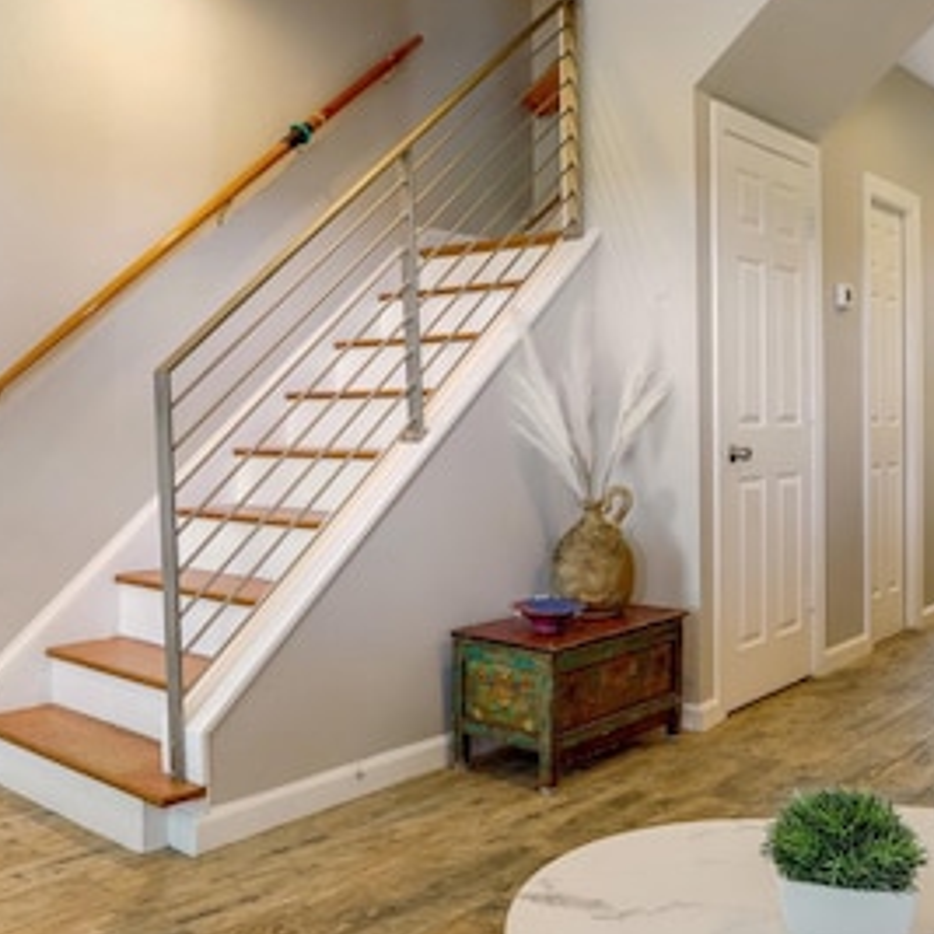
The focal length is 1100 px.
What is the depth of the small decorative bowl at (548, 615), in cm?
327.5
